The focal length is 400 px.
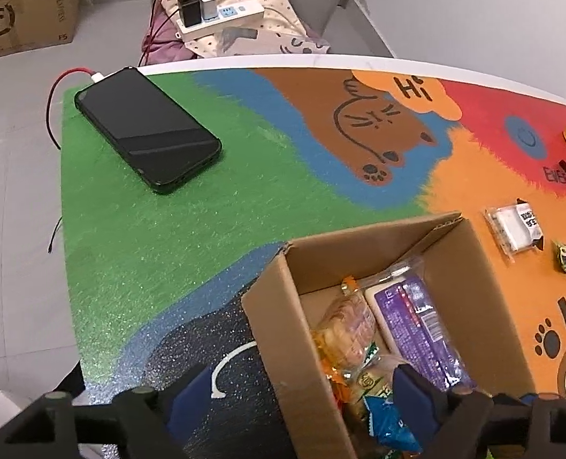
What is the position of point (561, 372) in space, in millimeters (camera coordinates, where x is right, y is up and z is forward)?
(316, -153, 349)

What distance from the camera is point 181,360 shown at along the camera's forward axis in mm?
265

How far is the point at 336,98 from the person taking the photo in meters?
0.44

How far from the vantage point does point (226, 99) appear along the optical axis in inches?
15.52

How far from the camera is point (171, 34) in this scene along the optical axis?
74.8 centimetres

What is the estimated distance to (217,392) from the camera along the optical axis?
0.26 metres

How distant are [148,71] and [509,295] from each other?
454mm

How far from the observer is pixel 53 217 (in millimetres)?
1005

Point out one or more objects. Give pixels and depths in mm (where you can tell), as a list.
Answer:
- blue bag [390, 425]
- purple packet [420, 332]: 272 mm
- white-and-black packet [516, 227]: 395 mm
- open box [307, 374]: 195 mm
- black phone [147, 131]: 336 mm

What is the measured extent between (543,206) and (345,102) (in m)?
0.31

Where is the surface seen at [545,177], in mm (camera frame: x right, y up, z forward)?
(392, 91, 503)

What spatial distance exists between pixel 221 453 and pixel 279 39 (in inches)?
31.74

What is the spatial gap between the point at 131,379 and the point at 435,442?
0.769ft

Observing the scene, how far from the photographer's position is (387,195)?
15.26 inches

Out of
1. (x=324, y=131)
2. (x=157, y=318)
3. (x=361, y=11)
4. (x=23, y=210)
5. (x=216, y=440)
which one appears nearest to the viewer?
(x=216, y=440)

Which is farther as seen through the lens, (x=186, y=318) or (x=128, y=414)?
(x=186, y=318)

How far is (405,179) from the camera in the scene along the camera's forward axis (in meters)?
0.41

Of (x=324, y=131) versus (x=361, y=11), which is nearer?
(x=324, y=131)
